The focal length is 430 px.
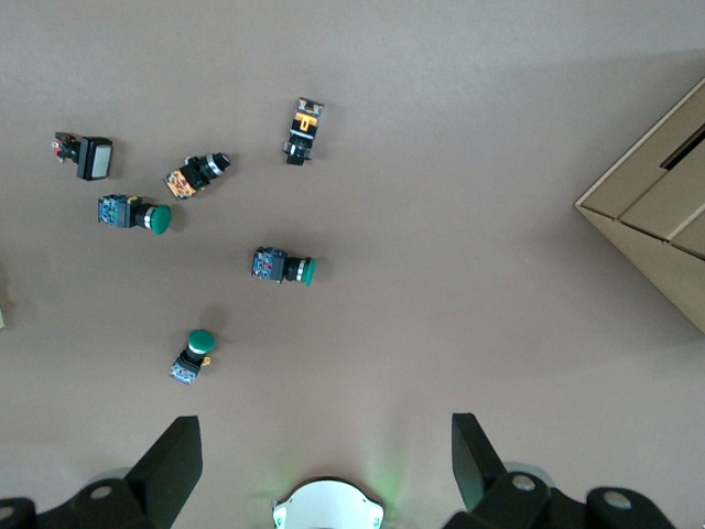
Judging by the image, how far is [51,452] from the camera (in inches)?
27.42

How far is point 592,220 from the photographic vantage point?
54.9cm

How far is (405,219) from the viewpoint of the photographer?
56.1 cm

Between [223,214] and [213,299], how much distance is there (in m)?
0.12

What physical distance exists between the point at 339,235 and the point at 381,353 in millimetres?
191

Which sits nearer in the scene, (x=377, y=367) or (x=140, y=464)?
(x=140, y=464)

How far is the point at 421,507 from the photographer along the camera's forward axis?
742 millimetres

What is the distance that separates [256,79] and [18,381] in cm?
58.3

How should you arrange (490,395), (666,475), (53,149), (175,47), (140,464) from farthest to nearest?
1. (666,475)
2. (490,395)
3. (53,149)
4. (175,47)
5. (140,464)

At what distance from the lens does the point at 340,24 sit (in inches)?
18.90

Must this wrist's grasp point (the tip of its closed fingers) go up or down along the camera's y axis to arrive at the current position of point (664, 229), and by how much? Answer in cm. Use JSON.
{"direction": "up", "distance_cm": 9.4}

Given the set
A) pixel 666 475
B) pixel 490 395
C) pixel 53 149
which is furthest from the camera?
pixel 666 475

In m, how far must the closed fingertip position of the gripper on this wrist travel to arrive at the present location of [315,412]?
0.54

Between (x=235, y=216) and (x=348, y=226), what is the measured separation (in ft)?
0.49

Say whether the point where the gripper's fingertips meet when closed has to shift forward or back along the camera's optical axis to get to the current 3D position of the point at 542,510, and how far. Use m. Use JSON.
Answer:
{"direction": "back", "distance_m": 0.069}

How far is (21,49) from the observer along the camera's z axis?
0.49 m

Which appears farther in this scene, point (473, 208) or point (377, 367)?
point (377, 367)

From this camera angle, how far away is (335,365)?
64.0cm

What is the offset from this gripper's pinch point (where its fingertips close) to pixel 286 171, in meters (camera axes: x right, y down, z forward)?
(-0.075, -0.179, 0.374)

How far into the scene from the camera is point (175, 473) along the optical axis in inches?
5.05

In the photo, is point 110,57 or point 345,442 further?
point 345,442

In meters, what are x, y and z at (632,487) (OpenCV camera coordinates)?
(0.479, 0.382, 0.728)

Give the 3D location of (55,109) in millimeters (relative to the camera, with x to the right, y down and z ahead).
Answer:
(-362, -189, 510)

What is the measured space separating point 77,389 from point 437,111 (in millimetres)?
665

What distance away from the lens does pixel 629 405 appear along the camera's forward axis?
668 millimetres

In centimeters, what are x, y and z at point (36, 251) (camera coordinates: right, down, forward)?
(-43.3, -2.0, 57.4)

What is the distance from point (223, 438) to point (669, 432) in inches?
28.57
